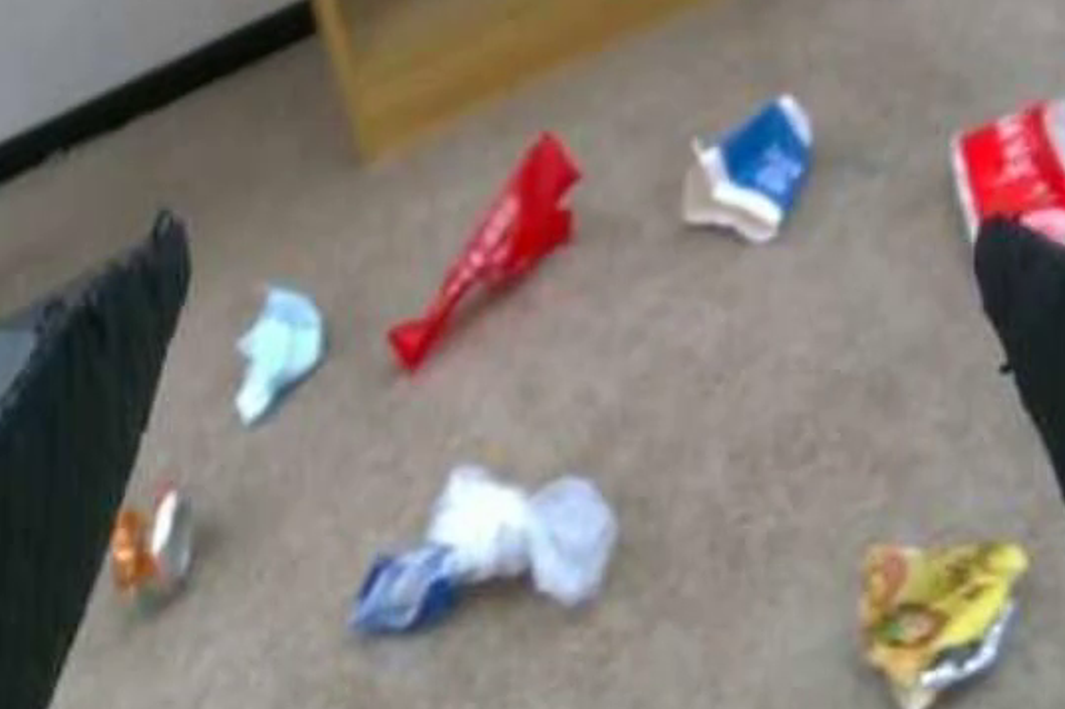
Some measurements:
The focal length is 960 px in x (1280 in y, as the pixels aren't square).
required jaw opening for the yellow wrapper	7.7 centimeters
